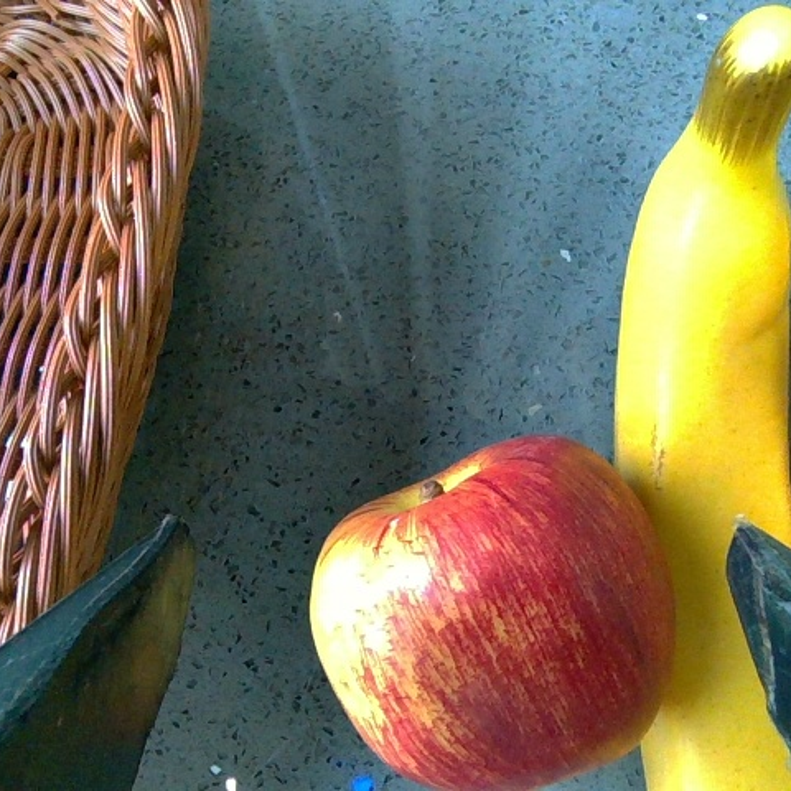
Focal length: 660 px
**Question:** Someone facing the camera is told to glance toward the banana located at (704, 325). With 12 o'clock straight ahead, should they glance nearer 9 o'clock or 3 o'clock?
**Answer:** 9 o'clock.

**Question:** Is there more horizontal room between the banana and the left edge of the photo than between it and the right edge?
**Answer:** Yes.

**Question:** Plotting raw top-origin pixel (x, y) centers on a standard y-up chart, which point sits nearer the chart's bottom, the apple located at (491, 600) or the banana?
**Answer:** The banana.

